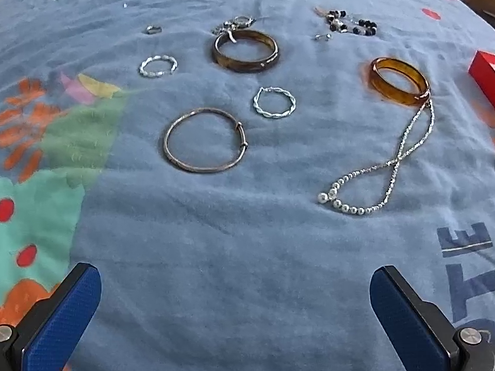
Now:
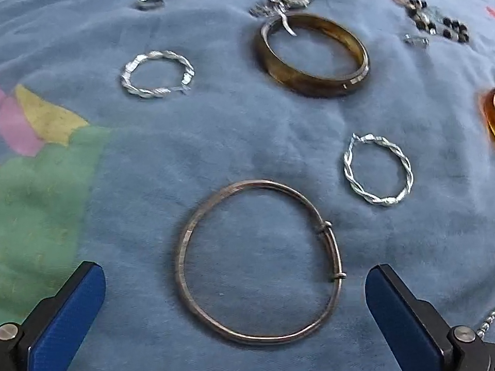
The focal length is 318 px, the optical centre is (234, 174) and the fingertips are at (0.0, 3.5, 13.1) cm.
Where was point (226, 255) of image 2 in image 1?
[188, 136]
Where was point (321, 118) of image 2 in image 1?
[243, 80]
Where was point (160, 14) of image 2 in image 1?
[159, 35]
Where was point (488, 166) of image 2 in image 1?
[357, 100]
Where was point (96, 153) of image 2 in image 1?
[126, 99]
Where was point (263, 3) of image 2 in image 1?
[220, 26]
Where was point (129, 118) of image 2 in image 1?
[143, 85]
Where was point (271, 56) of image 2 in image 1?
[218, 53]
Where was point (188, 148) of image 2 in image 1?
[171, 94]
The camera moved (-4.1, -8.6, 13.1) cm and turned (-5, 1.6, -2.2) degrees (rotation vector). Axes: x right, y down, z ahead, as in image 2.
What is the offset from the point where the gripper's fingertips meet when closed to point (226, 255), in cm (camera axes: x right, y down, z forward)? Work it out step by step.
In image 1: (188, 136)
Lens distortion: small
Corrected for the turn = (188, 136) rotated by (5, -1.6, 2.2) degrees = (180, 105)
Parallax in y = 105 − 255 = -150 px
Pixels from centre = 105 − 174 = -69 px
Depth = (focal length × move down − pixels from centre × move ahead) / parallax = (318 × (-8.6) − (-69) × 13.1) / (-150) = (-2734.8 − (-903.9)) / (-150) = -1830.9 / (-150) = 12.2 cm
Right of the camera = (x − centre x) × depth / focal length = (226 − 234) × 12.2 / 318 = -0.3 cm
Down from the camera = (y − centre y) × depth / focal length = (255 − 174) × 12.2 / 318 = 3.1 cm
Offset = (right, down, depth) − fingertips = (-0.3, 3.1, 12.2) − (0.0, 3.5, 13.1) = (-0.3, -0.4, -0.9) cm
Between the fingers? yes
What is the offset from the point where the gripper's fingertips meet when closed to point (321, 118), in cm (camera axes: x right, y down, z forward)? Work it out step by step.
In image 1: (243, 80)
Lens distortion: small
Corrected for the turn = (243, 80) rotated by (5, -1.6, 2.2) degrees = (239, 49)
Parallax in x = 239 − 321 = -82 px
Pixels from centre = 239 − 234 = 5 px
Depth = (focal length × move right − pixels from centre × move ahead) / parallax = (318 × (-4.1) − 5 × 13.1) / (-82) = (-1303.8 − 65.5) / (-82) = -1369.3 / (-82) = 16.7 cm
Right of the camera ≈ 4.8 cm
Down from the camera ≈ -3.1 cm
Offset = (right, down, depth) − fingertips = (4.8, -3.1, 16.7) − (0.0, 3.5, 13.1) = (4.8, -6.6, 3.6) cm
Between the fingers? no
